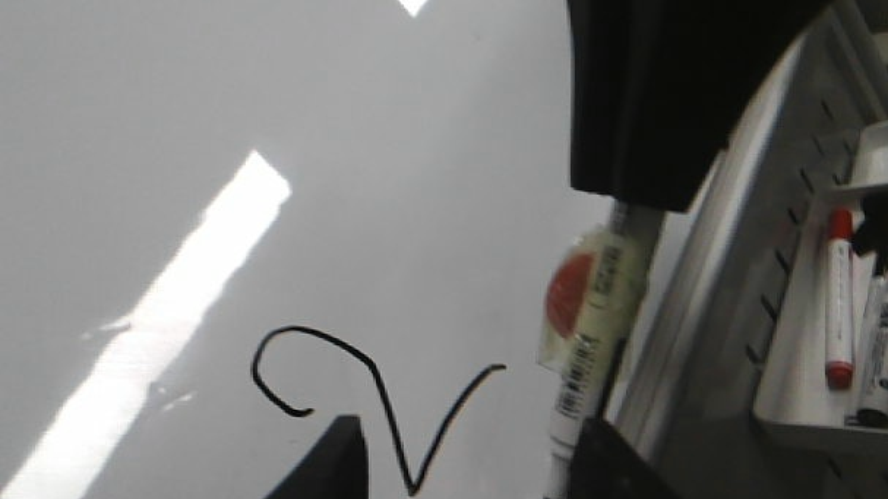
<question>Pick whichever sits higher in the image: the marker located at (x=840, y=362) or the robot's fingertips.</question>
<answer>The marker located at (x=840, y=362) is higher in the image.</answer>
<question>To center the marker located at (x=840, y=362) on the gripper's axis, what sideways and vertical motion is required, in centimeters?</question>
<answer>Move 22.0 cm to the right and 13.0 cm down.</answer>
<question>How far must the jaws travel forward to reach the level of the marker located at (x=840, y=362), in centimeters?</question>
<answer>Roughly 27.6 cm ahead of the tips.</answer>
